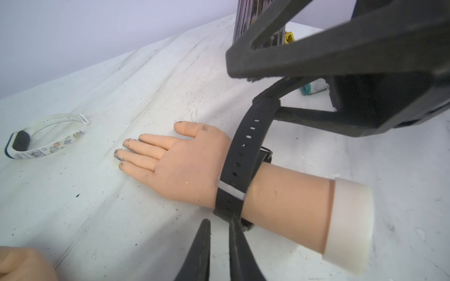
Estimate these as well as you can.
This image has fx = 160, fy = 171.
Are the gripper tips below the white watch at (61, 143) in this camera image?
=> Yes.
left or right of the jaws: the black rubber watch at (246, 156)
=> Right!
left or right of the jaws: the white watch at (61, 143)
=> Left!
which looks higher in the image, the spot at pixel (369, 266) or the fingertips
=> In the image, the fingertips appear higher than the spot at pixel (369, 266).
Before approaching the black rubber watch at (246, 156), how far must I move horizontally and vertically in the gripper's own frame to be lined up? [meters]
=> Move the gripper 0.017 meters right and 0.028 meters up.
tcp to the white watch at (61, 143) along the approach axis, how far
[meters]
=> About 0.136 meters, forward only.
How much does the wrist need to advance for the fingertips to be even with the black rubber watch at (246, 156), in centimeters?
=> About 3.1 centimeters, forward only.
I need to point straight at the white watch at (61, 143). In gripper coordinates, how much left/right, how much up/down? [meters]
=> To center the white watch at (61, 143) on the tool axis, the gripper moves 0.230 meters left and 0.021 meters down.
